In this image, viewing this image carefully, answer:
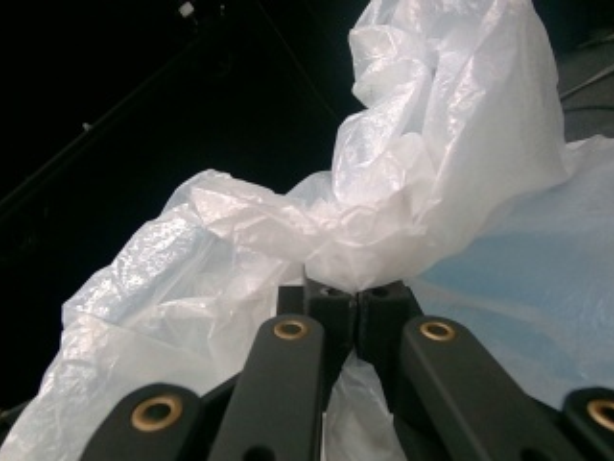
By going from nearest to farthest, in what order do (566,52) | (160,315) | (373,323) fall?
1. (373,323)
2. (160,315)
3. (566,52)

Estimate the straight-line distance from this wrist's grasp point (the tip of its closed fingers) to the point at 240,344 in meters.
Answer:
0.04

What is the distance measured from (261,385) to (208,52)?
1.42 meters

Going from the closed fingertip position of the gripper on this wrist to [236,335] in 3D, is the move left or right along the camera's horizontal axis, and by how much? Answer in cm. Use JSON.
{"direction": "left", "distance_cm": 2.6}

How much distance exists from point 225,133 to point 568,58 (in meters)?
1.68

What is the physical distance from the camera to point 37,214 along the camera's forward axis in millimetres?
1005

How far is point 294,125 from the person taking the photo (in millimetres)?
1527

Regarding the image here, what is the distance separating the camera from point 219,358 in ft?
0.38

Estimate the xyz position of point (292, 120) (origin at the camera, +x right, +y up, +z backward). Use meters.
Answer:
(-0.054, 0.404, -1.525)

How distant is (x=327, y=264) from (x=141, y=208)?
1191 millimetres

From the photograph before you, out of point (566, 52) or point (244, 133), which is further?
point (566, 52)

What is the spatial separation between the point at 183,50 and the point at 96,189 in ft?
1.62

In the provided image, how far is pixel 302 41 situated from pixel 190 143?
0.57 metres

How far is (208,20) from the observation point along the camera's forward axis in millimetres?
1308

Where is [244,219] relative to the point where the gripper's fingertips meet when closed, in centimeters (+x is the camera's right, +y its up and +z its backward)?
(-2.5, 1.0, -1.1)

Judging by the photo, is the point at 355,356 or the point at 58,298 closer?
the point at 355,356

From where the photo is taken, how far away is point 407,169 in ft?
0.34

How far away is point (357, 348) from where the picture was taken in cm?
9.0

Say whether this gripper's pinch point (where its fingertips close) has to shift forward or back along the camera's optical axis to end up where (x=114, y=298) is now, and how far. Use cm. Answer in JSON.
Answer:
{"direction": "forward", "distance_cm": 3.7}

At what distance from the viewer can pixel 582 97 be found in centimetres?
170.1

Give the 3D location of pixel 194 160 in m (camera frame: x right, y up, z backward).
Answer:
(-0.349, 0.218, -1.286)

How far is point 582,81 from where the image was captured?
177.0 cm

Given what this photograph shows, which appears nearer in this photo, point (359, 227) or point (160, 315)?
point (359, 227)

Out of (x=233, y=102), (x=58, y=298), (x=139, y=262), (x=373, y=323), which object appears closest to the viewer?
(x=373, y=323)

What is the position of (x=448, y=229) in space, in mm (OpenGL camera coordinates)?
(33, 0, -99)

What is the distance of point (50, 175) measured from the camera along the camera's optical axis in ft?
3.29

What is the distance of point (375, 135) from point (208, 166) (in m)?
1.25
